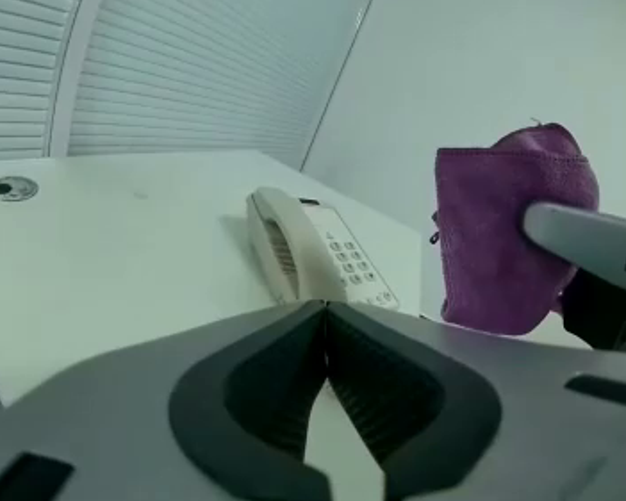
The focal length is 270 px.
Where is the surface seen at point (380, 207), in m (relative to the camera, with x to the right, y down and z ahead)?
(0.339, -0.206, 1.313)

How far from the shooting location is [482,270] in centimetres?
14.4

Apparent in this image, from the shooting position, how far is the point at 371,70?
3.500 feet

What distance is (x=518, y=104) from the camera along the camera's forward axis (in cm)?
93.7

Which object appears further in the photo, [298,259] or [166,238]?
[166,238]

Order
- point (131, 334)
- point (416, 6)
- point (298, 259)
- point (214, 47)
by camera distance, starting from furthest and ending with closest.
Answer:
point (416, 6) → point (214, 47) → point (298, 259) → point (131, 334)

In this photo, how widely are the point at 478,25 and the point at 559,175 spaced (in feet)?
4.55

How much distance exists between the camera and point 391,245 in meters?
0.63

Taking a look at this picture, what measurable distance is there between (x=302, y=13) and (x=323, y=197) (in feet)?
2.02

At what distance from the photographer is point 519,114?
3.130ft

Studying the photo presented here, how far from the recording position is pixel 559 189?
0.372ft

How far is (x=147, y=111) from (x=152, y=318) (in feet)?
1.53

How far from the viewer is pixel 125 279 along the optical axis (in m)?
0.27

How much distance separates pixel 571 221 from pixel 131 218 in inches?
17.65

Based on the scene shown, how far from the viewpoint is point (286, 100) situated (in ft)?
2.95

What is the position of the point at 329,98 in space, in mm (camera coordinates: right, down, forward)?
(75, -745, 1187)

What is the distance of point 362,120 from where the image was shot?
1.18 metres

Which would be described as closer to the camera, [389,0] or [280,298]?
[280,298]

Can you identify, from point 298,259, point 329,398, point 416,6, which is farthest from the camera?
point 416,6

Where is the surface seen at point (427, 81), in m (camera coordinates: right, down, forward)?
(0.535, -0.761, 1.009)

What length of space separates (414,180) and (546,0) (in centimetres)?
122.9

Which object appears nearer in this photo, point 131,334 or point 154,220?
point 131,334

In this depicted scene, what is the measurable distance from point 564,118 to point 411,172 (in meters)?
0.86
